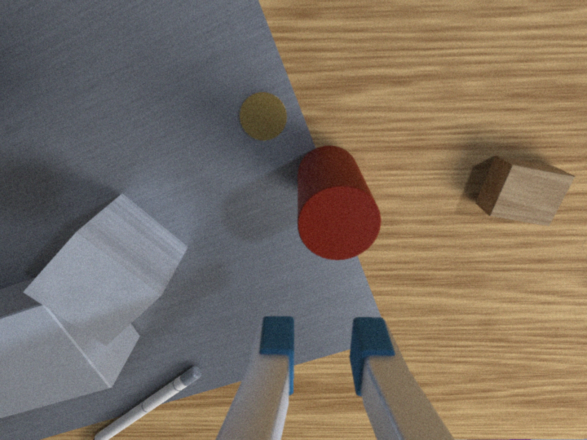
(1) Is the camera more than 0.2 meters away from the pen @ x=150, y=403? Write 1 for yes and 0 for no.
Solution: 1
(2) Tell me the depth offset from the cylinder @ x=335, y=205 to the box @ x=50, y=355. In metres, please. A rough figure will do. Digits only.
Solution: 0.06
(3) Estimate the distance that separates the coin @ x=263, y=116 and the block @ x=109, y=270. In metres, please. A rough figure will do. Digits only.
Solution: 0.10
(4) Estimate, in the real 3D scene, the distance from the point at x=328, y=104 to the cylinder @ x=335, y=205. In metres, please. A rough figure will do. Digits only.
Solution: 0.07
(5) please estimate depth for the point at x=452, y=295
In metres, please. A rough figure will do. Digits only.
Solution: 0.23
